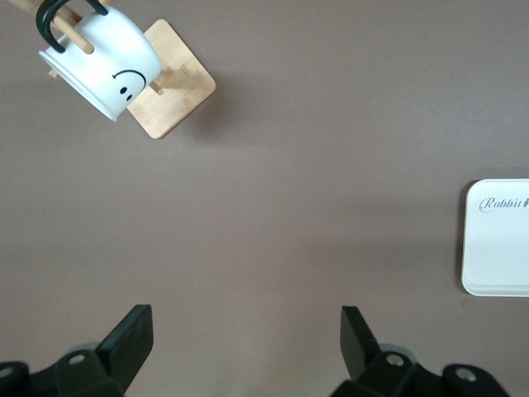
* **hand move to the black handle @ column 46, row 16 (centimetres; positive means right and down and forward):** (-19, -22, 14)
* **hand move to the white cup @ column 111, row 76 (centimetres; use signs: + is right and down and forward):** (-15, -18, 18)
